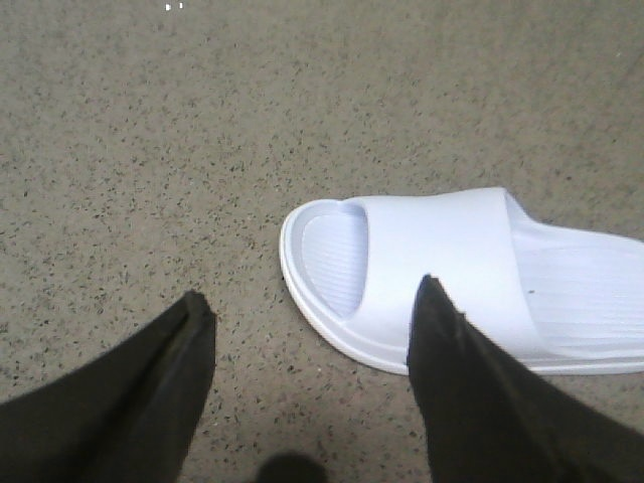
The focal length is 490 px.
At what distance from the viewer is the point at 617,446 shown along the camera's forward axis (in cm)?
6.6

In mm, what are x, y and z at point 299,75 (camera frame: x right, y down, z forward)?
(-19, -116, 402)

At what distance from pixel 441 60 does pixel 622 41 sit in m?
0.191

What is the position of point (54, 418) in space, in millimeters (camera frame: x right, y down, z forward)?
(-35, 26, 66)

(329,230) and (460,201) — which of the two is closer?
(460,201)

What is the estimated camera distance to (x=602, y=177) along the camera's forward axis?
14.19 inches

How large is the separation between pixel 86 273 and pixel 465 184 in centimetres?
24.9

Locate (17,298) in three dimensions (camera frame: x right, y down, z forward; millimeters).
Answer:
(-166, 43, 270)

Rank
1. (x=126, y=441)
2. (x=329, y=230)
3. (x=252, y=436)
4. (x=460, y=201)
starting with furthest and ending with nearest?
(x=329, y=230), (x=460, y=201), (x=252, y=436), (x=126, y=441)

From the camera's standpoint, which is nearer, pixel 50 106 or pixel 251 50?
pixel 50 106

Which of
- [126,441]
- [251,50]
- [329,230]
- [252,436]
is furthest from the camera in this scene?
[251,50]

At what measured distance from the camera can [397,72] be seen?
414mm

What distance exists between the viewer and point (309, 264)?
27.7cm

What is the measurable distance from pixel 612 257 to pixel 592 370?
0.222 feet

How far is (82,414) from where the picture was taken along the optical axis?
2.63 inches

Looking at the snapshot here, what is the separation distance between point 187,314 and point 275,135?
0.890 feet

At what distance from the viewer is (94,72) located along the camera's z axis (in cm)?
38.2

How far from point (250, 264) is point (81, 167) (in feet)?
0.438

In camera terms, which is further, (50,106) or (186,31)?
(186,31)

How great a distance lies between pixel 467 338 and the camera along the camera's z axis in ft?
0.307

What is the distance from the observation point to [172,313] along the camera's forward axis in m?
0.099

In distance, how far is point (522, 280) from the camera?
28.2 cm

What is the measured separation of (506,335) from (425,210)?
76mm
